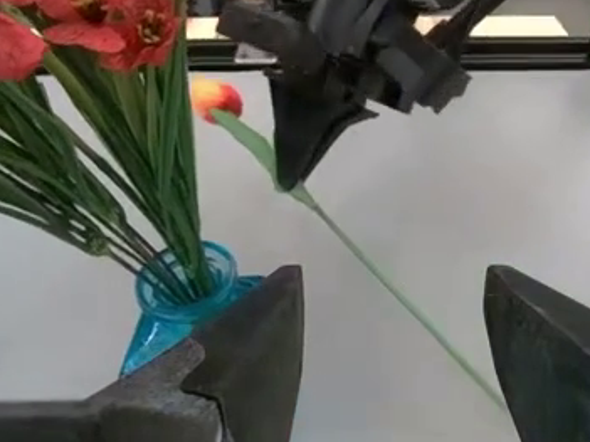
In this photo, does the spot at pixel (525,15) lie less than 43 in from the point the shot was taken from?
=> Yes
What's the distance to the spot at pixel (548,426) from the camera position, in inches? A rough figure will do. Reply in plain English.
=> Roughly 3 in from the viewpoint.
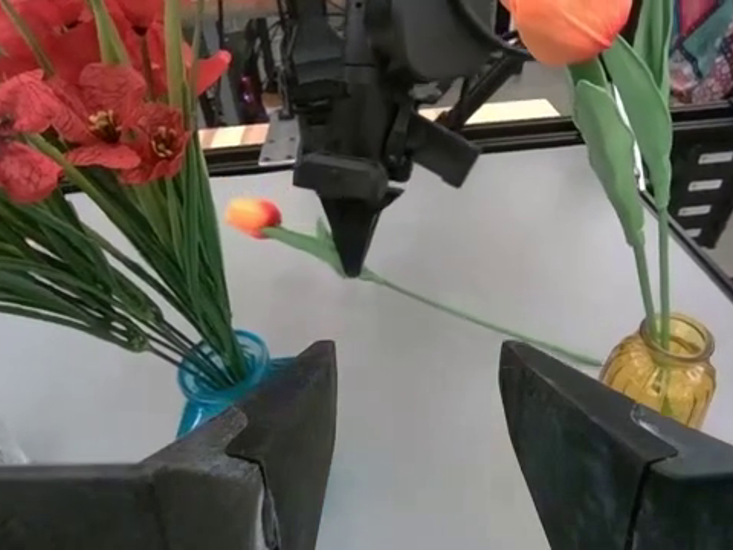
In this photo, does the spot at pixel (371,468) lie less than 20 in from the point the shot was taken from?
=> Yes
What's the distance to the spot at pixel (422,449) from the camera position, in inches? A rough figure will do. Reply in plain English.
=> Roughly 14 in from the viewpoint.
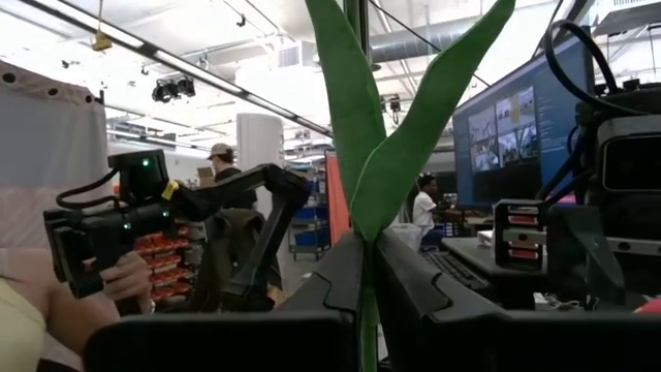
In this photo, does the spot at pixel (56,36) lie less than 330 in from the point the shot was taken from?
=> Yes
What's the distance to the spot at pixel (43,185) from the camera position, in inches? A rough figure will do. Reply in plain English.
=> Roughly 62 in from the viewpoint.
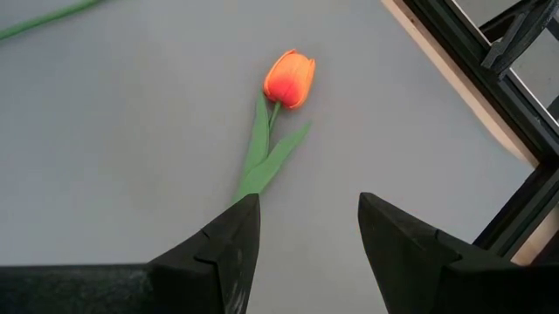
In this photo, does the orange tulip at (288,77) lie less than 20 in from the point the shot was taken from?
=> Yes
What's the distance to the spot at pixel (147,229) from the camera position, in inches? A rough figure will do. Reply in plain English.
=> Roughly 8 in from the viewpoint.
